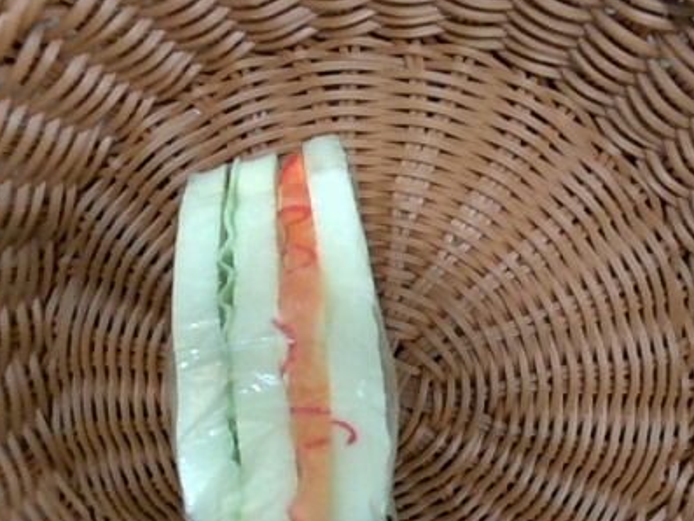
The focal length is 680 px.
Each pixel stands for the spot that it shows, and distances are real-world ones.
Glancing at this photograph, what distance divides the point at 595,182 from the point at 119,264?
0.504ft

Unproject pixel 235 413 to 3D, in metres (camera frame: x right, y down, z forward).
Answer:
(-0.025, 0.034, 0.148)

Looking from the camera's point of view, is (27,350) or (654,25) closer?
(654,25)

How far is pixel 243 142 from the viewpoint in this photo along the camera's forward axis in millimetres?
215

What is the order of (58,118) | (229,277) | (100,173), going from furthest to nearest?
(100,173), (58,118), (229,277)

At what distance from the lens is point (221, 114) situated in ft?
0.704

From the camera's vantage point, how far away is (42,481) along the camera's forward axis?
0.228 m

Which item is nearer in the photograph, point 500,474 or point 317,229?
point 317,229

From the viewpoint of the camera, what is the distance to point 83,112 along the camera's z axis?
201mm

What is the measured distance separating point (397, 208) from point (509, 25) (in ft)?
0.201

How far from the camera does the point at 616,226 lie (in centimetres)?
21.6

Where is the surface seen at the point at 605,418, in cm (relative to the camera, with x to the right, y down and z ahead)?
(8.5, 5.2, 21.9)

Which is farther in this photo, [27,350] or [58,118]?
[27,350]

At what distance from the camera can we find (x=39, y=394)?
0.230m

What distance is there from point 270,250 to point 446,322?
0.260 ft

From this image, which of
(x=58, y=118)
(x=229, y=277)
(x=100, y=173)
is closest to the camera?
(x=229, y=277)

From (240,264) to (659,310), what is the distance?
0.447ft

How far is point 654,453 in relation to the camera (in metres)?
0.219

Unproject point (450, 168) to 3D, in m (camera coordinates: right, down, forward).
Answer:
(0.032, -0.028, 0.216)

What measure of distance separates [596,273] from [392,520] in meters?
0.113

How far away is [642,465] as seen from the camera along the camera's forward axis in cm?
22.0

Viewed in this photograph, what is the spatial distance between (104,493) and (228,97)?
144 millimetres

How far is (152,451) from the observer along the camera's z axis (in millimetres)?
231
